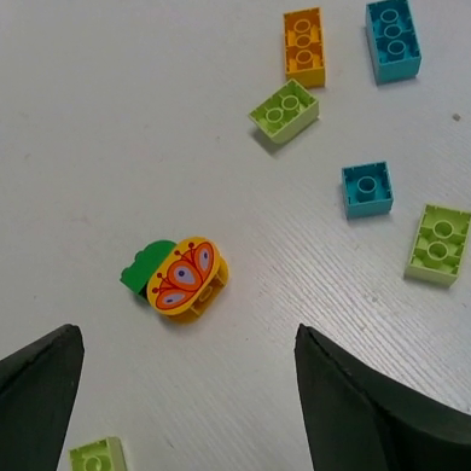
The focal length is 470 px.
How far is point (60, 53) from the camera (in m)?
0.48
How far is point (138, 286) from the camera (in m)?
0.35
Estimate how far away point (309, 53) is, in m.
0.38
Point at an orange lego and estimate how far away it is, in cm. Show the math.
Location: (306, 60)
Edges: (284, 49), (322, 47)
Apparent size = sqrt((322 - 284)^2 + (49 - 47)^2) = 38 px
True size ≈ 3.2 cm
Distance from the camera = focal length * true size / apparent size = 470 * 3.2 / 38 = 39.6 cm
